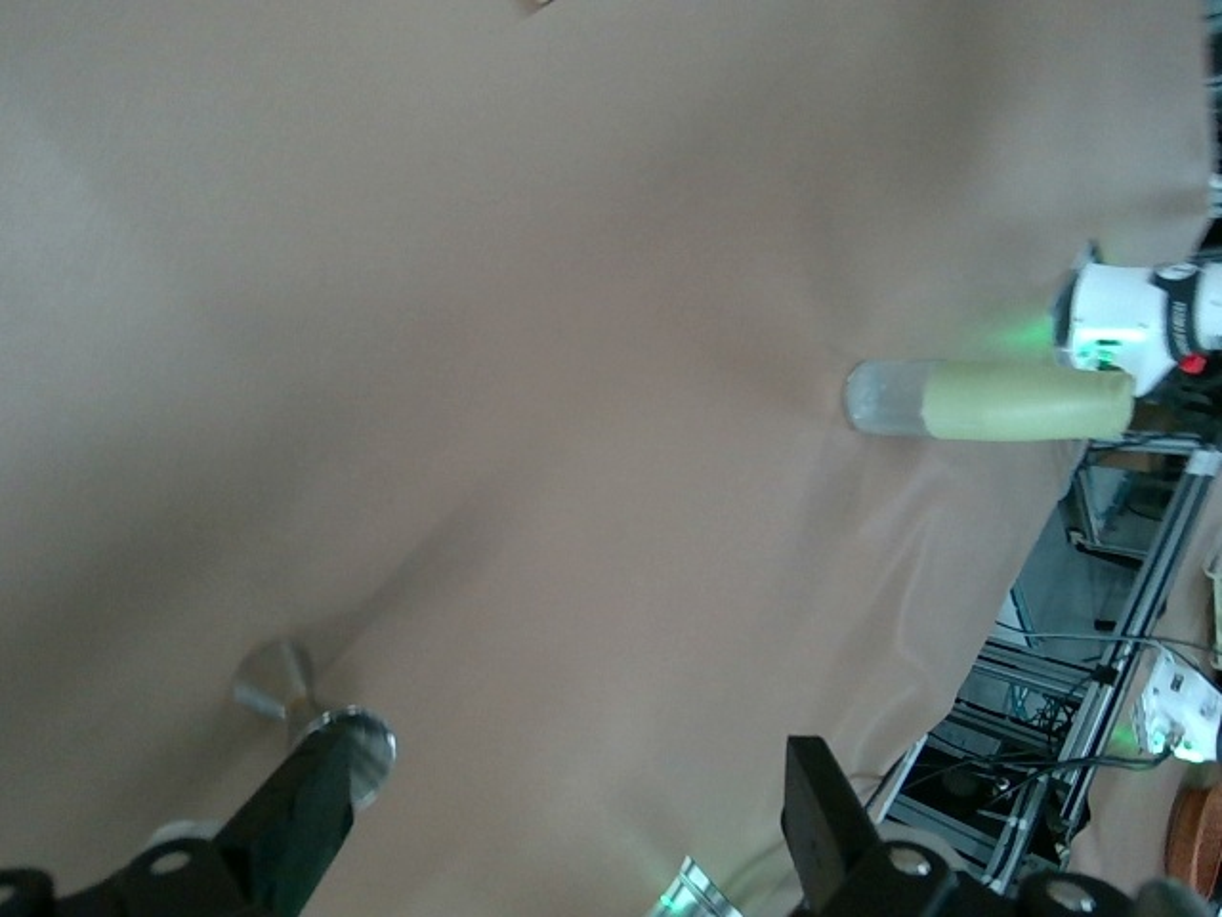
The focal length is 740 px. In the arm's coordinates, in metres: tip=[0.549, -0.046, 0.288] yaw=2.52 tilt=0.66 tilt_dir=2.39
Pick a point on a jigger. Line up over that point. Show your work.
Jigger: pixel (273, 682)
Spot straight below the gripper: (261, 514)
Offset right in the picture ≈ -0.002 m
Offset up in the picture ≈ -0.096 m
Picture right, in the arm's axes = (cos(yaw), sin(yaw)) = (cos(2.52), sin(2.52)) = (-0.813, 0.582)
Picture up, in the arm's axes = (-sin(yaw), cos(yaw)) = (-0.582, -0.813)
Move = offset right · picture right + offset up · picture up = -0.002 · (-0.813, 0.582) + (-0.096) · (-0.582, -0.813) = (0.057, 0.077) m
New position = tip + move = (0.549, -0.046) + (0.057, 0.077) = (0.606, 0.031) m
Distance to move = √(0.057² + 0.077²) = 0.096 m
Already lined up (within 0.02 m)? 0.096 ≥ 0.02, so no
